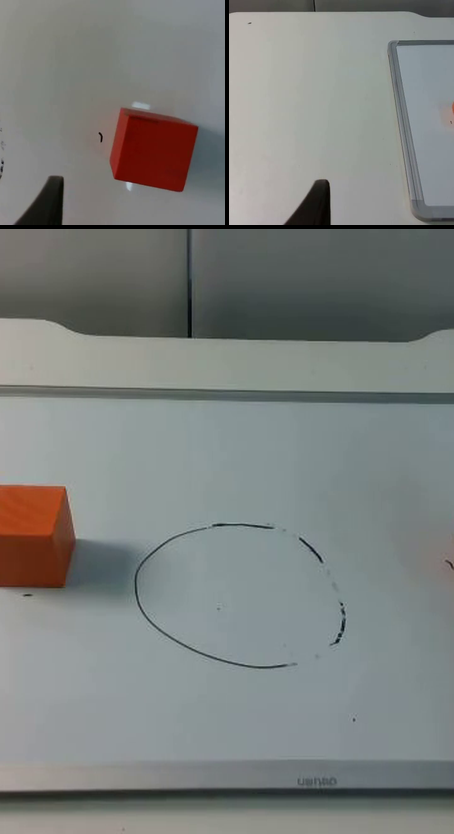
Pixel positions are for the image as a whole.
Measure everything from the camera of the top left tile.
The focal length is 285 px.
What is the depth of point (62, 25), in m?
0.248
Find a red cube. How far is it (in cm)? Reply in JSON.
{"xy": [153, 148], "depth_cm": 19.8}
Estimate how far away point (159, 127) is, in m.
0.197
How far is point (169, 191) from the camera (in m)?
0.254
